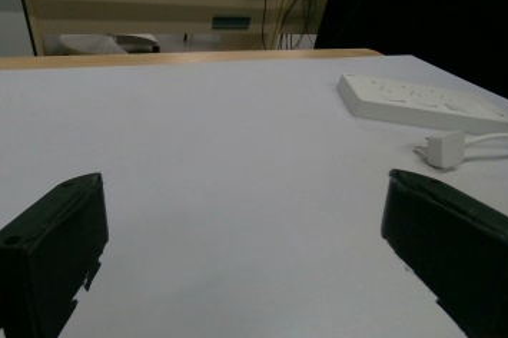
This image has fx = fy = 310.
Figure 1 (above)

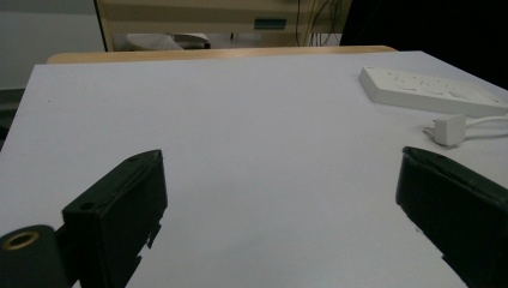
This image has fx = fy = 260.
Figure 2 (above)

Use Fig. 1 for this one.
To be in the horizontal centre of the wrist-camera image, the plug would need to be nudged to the left.
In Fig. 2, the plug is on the right.
